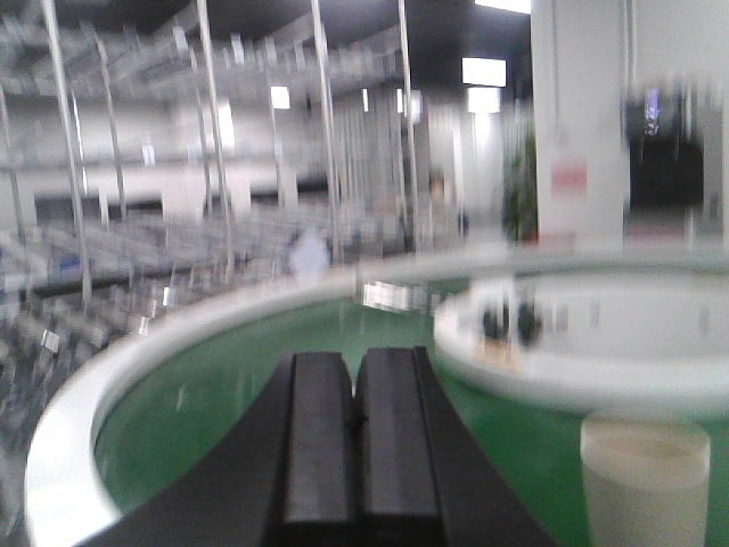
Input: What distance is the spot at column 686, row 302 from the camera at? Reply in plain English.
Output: I'd estimate 110.4 cm.
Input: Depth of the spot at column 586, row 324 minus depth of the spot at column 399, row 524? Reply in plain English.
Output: Approximately 108.7 cm.
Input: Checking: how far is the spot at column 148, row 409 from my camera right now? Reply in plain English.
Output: It's roughly 74.5 cm from the lens.
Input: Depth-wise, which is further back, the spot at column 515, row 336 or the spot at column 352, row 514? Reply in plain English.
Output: The spot at column 515, row 336.
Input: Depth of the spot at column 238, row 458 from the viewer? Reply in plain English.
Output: The camera is 8.4 cm from the spot at column 238, row 458.
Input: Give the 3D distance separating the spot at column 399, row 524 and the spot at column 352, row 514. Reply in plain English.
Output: It comes to 0.6 cm.
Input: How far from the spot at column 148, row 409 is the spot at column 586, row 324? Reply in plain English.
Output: Best guess: 85.9 cm.
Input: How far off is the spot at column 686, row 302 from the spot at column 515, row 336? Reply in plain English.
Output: Approximately 33.8 cm.
